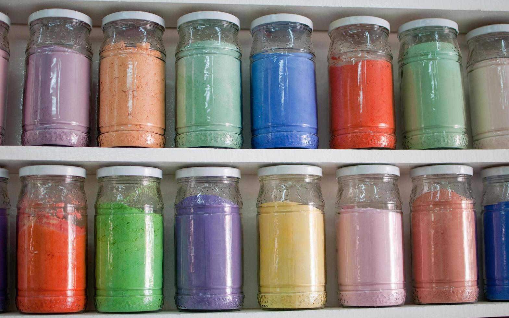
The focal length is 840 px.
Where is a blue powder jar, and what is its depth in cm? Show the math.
Position in the image: (283, 83)
Edges: (281, 14), (285, 147)
Size in the image = sqrt((285 - 281)**2 + (147 - 14)**2) = 133 px
Actual size ~ 15.8 cm
Depth = focal length * actual size / size in the image = 840 * 15.8 / 133 = 99.8 cm
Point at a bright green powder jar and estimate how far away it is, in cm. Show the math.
Position in the image: (129, 240)
Edges: (128, 311), (129, 166)
Size in the image = sqrt((129 - 128)**2 + (311 - 166)**2) = 145 px
Actual size ~ 16.5 cm
Depth = focal length * actual size / size in the image = 840 * 16.5 / 145 = 95.6 cm
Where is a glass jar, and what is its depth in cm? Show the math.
Position in the image: (51, 240)
Edges: (50, 313), (52, 165)
Size in the image = sqrt((52 - 50)**2 + (313 - 165)**2) = 148 px
Actual size ~ 16.6 cm
Depth = focal length * actual size / size in the image = 840 * 16.6 / 148 = 94.2 cm
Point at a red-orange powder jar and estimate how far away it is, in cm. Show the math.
Position in the image: (361, 84)
Edges: (358, 16), (364, 148)
Size in the image = sqrt((364 - 358)**2 + (148 - 16)**2) = 132 px
Actual size ~ 15.9 cm
Depth = focal length * actual size / size in the image = 840 * 15.9 / 132 = 101.2 cm
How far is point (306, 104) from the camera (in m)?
0.992
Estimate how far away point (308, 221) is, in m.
0.966
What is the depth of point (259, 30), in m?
1.018
